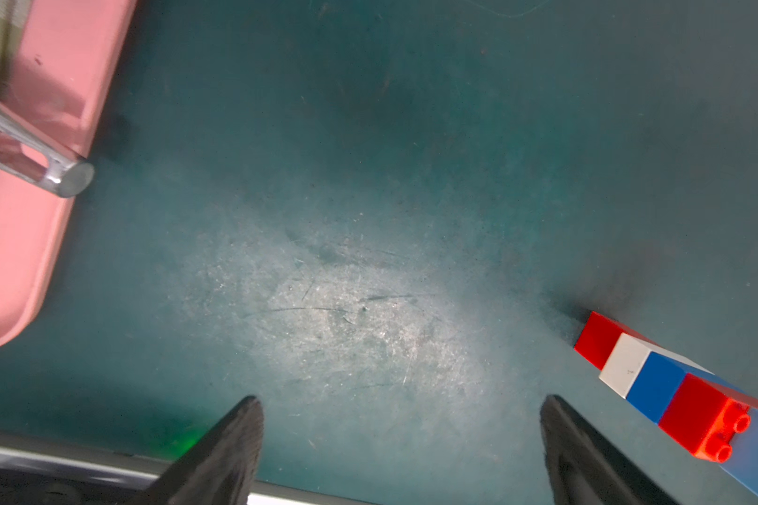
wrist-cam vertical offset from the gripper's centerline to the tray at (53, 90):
0.082 meters up
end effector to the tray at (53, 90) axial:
0.086 meters
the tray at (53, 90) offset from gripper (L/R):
0.150 meters to the left
